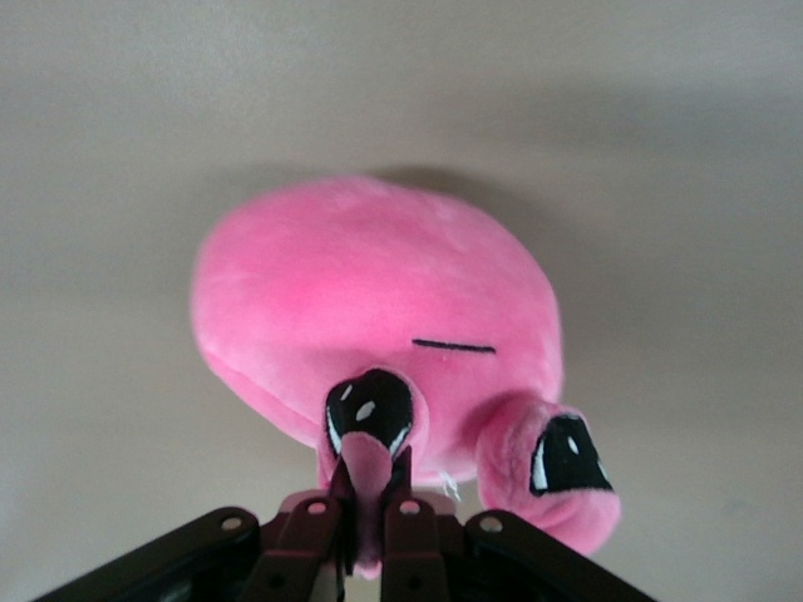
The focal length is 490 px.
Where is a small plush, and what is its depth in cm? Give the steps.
Position in the image: (369, 310)
Edges: (272, 422), (559, 332)
Apparent size = sqrt((559 - 272)**2 + (422 - 332)**2) = 301 px
Real size ~ 12.8 cm
Distance from the camera = focal length * real size / apparent size = 490 * 12.8 / 301 = 20.8 cm
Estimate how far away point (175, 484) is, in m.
0.449
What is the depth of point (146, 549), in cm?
10.2
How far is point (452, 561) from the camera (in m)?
0.108
